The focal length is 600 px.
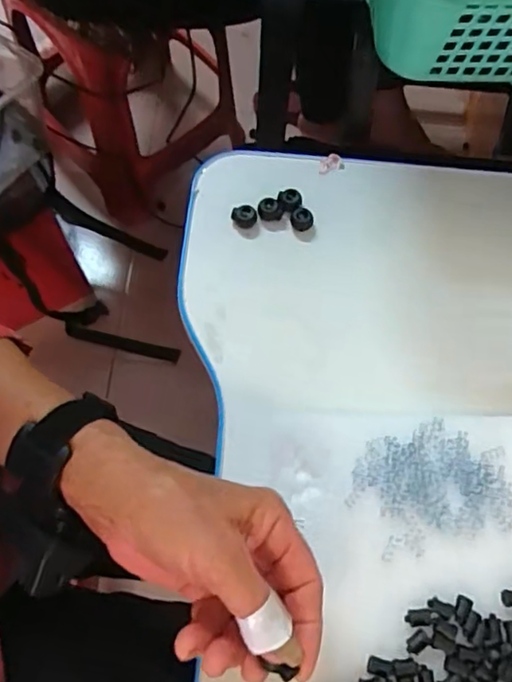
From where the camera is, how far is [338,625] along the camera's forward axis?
354 mm

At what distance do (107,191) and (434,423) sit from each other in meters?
0.983

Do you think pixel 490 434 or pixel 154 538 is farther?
pixel 490 434

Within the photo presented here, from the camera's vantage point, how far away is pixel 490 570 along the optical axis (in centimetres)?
36.4

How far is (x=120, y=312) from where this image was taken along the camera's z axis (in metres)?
1.164

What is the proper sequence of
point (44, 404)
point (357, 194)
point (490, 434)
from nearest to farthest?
point (44, 404)
point (490, 434)
point (357, 194)

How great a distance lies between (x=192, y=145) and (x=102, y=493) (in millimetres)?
1056

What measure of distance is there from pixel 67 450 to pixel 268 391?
14.6 centimetres

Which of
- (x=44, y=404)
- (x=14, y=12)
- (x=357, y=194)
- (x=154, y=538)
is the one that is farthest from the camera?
(x=14, y=12)

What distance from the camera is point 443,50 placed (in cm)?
35.4

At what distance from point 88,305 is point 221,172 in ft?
2.403

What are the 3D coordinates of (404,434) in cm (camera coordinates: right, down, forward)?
(9.9, 6.1, 39.3)

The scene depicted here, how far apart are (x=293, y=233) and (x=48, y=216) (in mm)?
662

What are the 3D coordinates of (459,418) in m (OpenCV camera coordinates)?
(0.139, 0.052, 0.403)

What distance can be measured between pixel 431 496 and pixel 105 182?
101.0 centimetres

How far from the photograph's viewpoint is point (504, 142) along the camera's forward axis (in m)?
0.666

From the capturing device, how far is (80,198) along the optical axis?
3.989 ft

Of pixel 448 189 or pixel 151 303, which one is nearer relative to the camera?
pixel 448 189

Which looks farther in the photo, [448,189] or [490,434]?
[448,189]

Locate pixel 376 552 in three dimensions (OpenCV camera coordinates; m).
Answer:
(0.075, 0.130, 0.370)

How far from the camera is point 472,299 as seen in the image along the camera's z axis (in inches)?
17.88

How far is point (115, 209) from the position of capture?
122.7cm

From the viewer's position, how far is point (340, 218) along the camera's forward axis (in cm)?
47.5
